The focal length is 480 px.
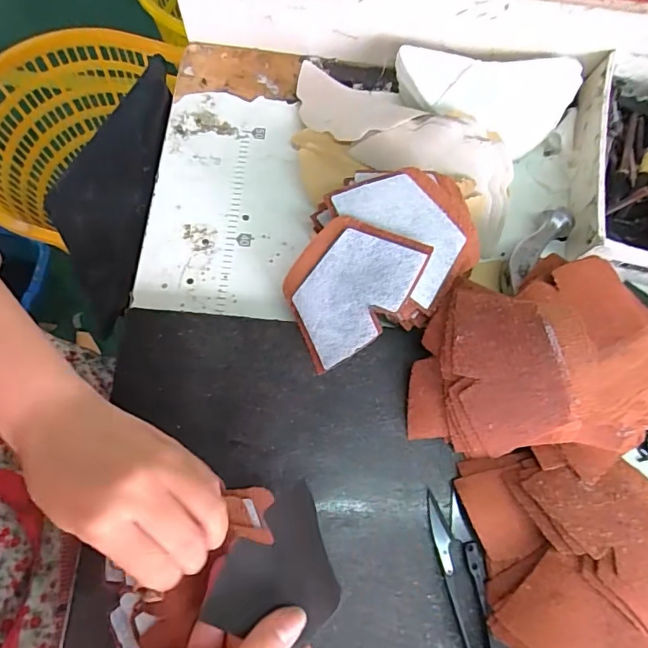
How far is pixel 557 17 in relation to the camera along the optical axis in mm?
371

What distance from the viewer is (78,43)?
3.137ft

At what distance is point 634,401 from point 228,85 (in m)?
0.40

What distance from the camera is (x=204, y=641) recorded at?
265 mm

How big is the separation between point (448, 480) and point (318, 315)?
0.466 ft

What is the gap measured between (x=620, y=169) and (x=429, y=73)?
0.17 metres

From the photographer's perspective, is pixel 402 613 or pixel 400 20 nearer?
pixel 402 613

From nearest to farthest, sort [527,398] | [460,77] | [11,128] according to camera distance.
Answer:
[527,398]
[460,77]
[11,128]

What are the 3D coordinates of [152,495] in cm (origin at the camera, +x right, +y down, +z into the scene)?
(-8.5, 8.4, 23.7)

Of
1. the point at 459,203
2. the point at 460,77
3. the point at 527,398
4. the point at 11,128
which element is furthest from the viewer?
the point at 11,128

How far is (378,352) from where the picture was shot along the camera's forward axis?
34.6 cm

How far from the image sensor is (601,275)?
332 mm

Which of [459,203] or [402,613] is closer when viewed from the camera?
[402,613]

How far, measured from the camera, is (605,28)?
0.38 m

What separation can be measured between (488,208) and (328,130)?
0.14 meters

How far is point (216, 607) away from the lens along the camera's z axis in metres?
0.25

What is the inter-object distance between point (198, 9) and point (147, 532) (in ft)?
1.31

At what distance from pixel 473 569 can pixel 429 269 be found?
19.5cm

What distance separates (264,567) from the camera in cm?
26.4

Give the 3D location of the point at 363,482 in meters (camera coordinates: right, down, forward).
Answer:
(0.026, 0.106, 0.320)

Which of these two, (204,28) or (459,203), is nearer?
(459,203)

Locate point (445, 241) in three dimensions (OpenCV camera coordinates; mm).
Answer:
(83, -57, 329)

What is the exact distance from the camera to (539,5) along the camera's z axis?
14.29 inches
